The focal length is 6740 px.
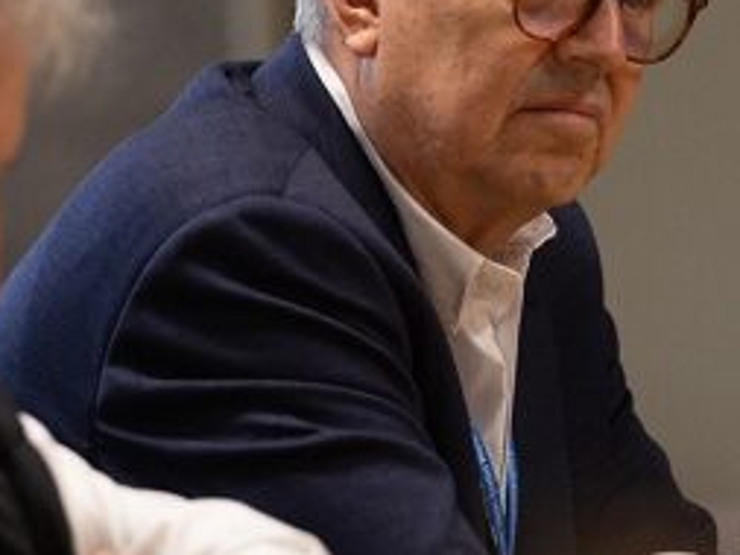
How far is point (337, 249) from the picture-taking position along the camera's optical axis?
5.24 metres

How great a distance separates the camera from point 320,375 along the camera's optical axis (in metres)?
5.11

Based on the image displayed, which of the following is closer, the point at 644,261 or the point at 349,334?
the point at 349,334

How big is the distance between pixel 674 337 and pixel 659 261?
0.50 ft

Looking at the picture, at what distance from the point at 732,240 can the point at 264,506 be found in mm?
8129

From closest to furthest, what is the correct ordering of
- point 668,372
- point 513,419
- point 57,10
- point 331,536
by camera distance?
point 57,10 → point 331,536 → point 513,419 → point 668,372

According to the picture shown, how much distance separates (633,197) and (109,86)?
1.47 meters

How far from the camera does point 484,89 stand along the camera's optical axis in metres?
5.62

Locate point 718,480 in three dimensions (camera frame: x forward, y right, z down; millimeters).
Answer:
(13136, 678, 396)

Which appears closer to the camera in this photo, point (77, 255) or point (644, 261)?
point (77, 255)

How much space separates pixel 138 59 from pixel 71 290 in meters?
6.80

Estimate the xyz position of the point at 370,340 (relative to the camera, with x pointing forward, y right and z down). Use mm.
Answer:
(5193, 0, 48)

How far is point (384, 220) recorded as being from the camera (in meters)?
5.66

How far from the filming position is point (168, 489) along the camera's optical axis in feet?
16.5

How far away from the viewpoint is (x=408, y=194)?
570cm

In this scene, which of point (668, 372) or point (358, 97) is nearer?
point (358, 97)

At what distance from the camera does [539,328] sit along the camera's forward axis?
19.9 ft

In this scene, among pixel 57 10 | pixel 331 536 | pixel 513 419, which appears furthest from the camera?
pixel 513 419

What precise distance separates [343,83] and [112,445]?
0.74 meters

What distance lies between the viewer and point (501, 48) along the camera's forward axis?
561 centimetres

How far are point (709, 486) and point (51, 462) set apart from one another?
924 cm

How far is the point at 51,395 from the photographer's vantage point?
5294 mm

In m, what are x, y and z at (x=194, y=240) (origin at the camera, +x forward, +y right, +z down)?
(5.19, -0.13, -0.03)
